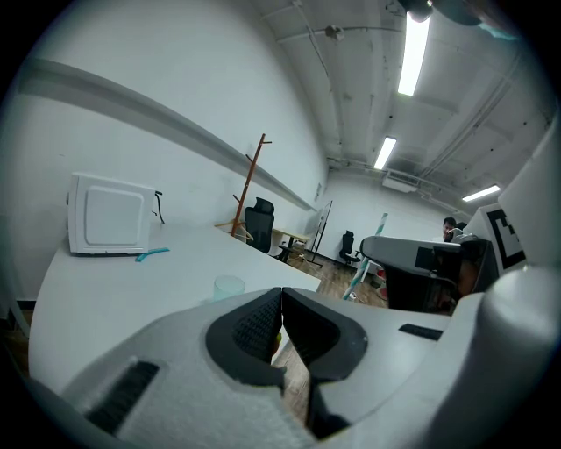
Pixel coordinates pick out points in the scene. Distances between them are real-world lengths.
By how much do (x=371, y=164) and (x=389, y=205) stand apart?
1.509 metres

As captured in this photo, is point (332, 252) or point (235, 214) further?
point (332, 252)

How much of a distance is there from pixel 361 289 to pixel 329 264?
1.429 meters

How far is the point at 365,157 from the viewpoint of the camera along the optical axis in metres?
3.241

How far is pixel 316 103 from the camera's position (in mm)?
1843

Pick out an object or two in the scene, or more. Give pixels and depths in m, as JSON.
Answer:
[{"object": "cup", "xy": [230, 287], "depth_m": 0.313}]

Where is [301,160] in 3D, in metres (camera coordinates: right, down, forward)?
(0.380, -1.186, 2.305)

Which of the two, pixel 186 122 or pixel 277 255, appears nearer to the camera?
pixel 186 122

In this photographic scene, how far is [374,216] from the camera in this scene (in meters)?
3.840

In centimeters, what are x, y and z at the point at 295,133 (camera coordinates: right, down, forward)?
(24.1, -144.6, 185.4)

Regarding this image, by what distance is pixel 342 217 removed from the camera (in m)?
4.275

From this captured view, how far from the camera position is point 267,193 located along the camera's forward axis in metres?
2.010

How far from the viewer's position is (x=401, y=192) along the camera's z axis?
347.9 cm

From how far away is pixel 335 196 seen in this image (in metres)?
4.407

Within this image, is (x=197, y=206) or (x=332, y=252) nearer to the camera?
(x=197, y=206)

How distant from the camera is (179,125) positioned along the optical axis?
2.283 ft

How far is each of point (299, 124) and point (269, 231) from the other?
70.63 inches

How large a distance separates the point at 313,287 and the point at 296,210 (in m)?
2.750
